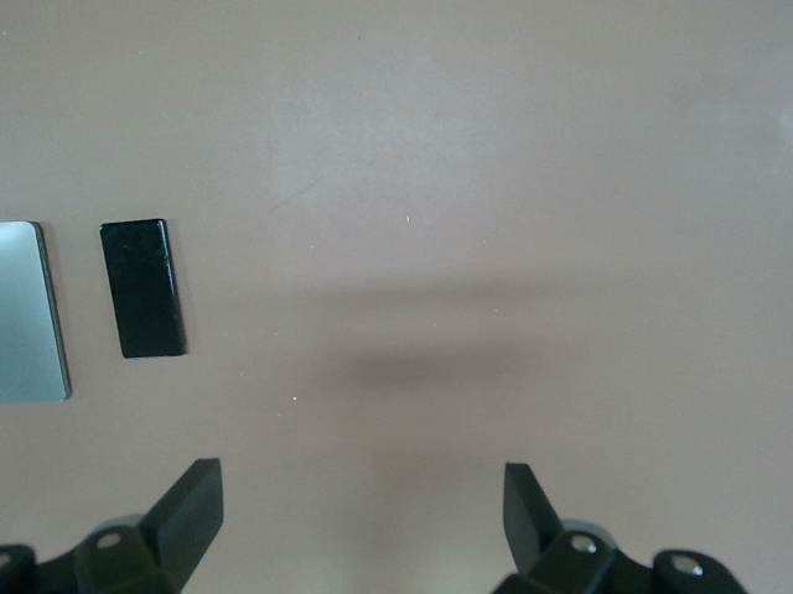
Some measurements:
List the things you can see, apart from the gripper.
a black flat rectangular object, a silver-grey flat rectangular object
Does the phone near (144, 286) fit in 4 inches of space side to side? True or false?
true
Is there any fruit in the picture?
No
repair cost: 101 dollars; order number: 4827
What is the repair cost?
101 dollars
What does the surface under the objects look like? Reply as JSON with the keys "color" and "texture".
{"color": "greyish beige", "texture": "mostly smooth"}
